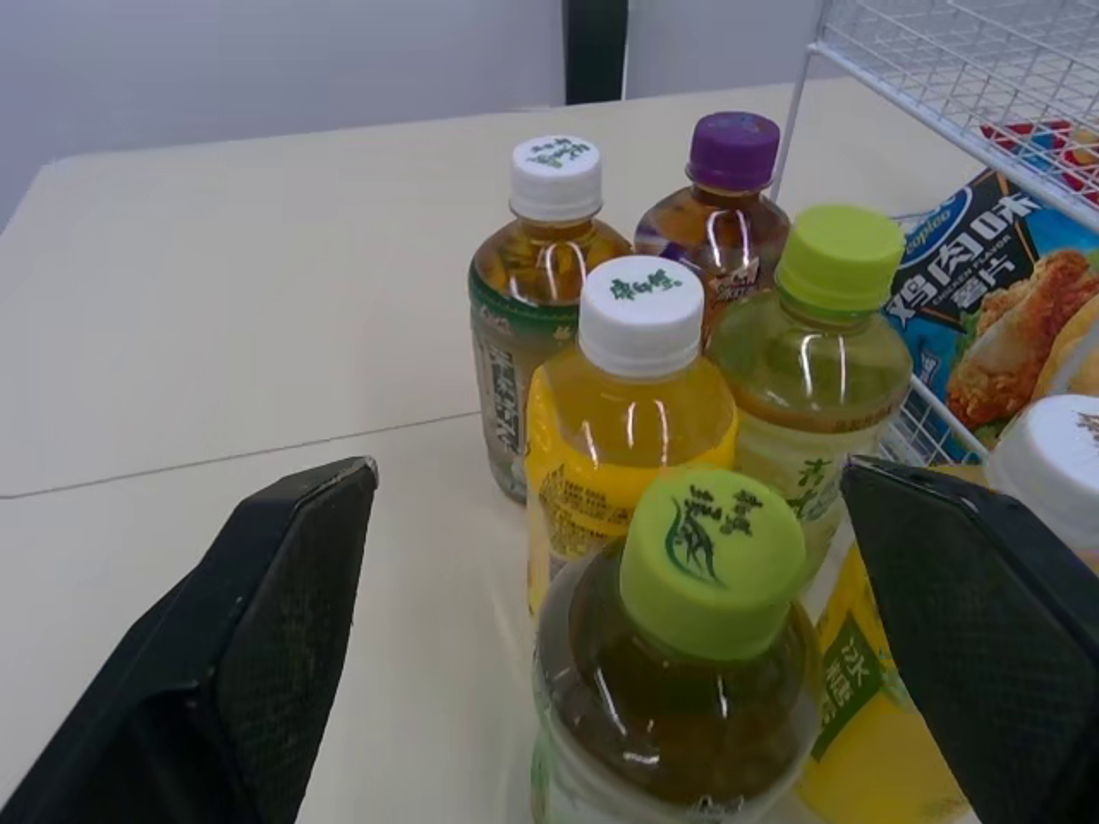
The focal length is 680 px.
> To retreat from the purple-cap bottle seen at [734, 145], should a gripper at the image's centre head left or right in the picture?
Left
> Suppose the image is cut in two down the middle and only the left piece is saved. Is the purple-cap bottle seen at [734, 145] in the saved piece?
No
